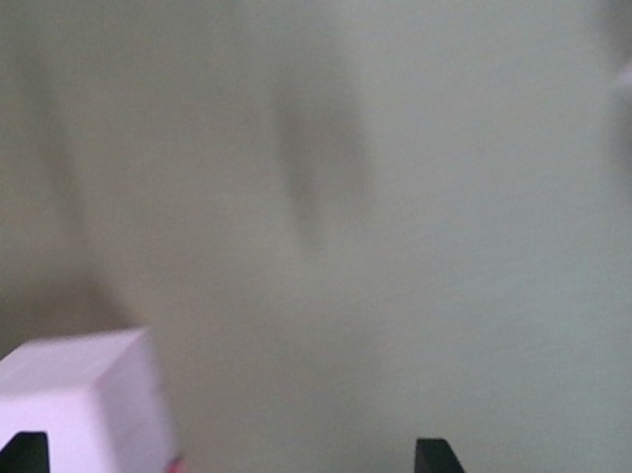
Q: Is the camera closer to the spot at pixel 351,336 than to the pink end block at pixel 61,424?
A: No
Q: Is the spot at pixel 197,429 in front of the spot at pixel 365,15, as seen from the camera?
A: No
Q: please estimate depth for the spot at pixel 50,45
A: 23.9 cm
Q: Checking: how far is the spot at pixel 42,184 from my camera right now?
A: 25.1 cm
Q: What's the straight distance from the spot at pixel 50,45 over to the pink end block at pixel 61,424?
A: 14.6 cm
